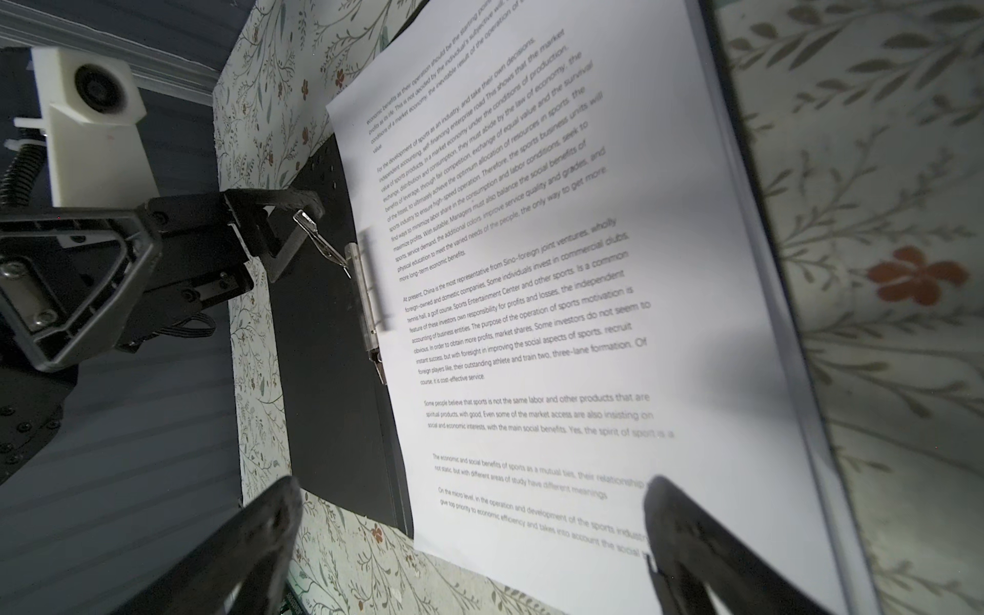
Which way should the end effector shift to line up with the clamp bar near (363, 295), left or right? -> left
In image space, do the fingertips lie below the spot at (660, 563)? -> no
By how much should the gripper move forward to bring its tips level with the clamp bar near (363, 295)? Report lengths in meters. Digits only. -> 0.170
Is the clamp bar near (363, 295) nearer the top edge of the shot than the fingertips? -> yes
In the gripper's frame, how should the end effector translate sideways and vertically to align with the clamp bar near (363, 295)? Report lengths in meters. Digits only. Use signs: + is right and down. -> (-0.080, 0.026)
